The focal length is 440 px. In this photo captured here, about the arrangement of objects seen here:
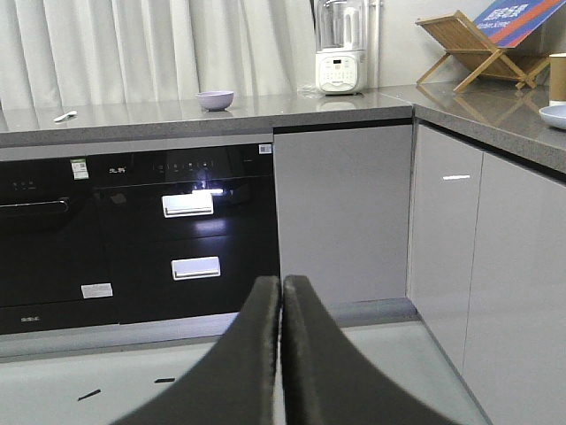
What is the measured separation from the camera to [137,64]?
189.3cm

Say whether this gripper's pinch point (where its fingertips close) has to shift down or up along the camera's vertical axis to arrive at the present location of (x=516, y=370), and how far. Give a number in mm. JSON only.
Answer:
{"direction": "down", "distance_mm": 333}

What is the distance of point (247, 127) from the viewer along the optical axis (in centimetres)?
137.3

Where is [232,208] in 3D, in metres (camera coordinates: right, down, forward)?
(-0.171, 0.034, 1.476)

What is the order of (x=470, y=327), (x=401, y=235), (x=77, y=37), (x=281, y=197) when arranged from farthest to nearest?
(x=77, y=37), (x=401, y=235), (x=281, y=197), (x=470, y=327)

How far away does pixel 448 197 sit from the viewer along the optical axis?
47.56 inches

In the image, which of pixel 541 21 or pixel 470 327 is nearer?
pixel 470 327

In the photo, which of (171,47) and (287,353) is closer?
(287,353)

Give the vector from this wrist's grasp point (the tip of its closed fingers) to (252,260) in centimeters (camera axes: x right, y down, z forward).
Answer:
(-10.2, 18.0, 135.6)

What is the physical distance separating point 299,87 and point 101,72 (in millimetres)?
854

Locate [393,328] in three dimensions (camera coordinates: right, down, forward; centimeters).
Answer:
(39.8, 46.9, 159.7)

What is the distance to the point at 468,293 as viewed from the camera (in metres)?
1.14

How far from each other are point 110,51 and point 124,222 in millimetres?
839

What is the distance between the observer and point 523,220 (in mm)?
872

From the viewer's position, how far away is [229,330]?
9.0cm

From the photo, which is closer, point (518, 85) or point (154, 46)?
point (518, 85)

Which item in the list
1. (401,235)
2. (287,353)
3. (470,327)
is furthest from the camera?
(401,235)

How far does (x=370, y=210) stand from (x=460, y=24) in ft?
2.32

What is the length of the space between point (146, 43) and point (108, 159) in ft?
2.38

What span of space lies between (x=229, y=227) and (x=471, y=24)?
104.8 centimetres

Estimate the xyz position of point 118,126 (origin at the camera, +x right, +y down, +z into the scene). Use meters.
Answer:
(-0.500, -0.219, 1.341)

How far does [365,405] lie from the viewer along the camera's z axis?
0.208 ft

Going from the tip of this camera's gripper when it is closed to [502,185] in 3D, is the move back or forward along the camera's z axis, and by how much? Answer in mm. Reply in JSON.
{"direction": "forward", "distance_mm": 817}

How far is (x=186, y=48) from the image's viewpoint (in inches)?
73.63

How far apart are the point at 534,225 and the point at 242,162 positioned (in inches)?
33.91

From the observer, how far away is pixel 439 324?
1360 millimetres

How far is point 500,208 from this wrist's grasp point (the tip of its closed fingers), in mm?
958
